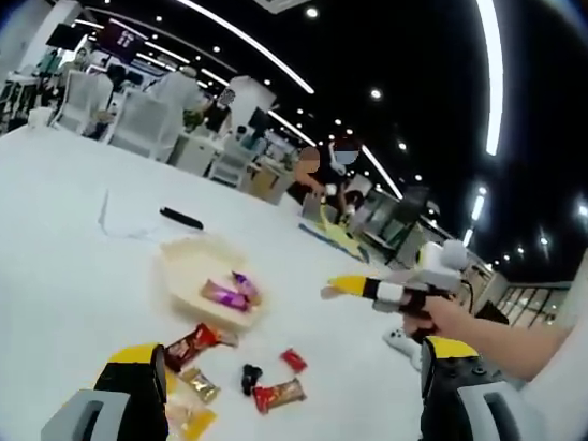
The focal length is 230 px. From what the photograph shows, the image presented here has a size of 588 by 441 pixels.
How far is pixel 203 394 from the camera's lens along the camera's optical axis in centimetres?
17.6

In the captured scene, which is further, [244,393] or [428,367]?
[244,393]

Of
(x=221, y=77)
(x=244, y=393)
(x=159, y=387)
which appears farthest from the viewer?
(x=221, y=77)

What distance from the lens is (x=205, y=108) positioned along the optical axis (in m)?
3.346

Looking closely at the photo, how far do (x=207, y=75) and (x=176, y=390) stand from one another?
659.7cm

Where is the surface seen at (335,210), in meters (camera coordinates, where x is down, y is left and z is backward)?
(-0.080, -0.332, -1.817)

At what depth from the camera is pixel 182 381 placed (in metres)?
0.176

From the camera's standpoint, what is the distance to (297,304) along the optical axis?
48.2 cm

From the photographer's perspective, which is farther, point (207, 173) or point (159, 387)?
point (207, 173)

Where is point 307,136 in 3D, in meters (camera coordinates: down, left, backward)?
(-2.107, -0.340, -5.468)

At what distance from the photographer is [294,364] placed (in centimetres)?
29.4

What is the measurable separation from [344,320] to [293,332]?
0.208 m

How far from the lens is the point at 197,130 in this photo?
2762 mm

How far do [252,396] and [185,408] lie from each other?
0.095 meters

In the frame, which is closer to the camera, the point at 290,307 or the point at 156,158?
the point at 290,307

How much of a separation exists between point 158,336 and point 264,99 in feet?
19.837

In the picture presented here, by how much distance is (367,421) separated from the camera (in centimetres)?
24.1

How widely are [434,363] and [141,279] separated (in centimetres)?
35.4

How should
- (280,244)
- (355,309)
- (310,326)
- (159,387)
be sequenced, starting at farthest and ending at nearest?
(280,244) → (355,309) → (310,326) → (159,387)

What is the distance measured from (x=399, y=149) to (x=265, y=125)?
3027mm

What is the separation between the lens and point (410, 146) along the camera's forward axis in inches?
171.45

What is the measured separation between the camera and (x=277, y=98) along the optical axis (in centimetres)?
546.5

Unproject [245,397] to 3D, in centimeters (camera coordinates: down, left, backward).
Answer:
(20.7, 5.7, -20.5)
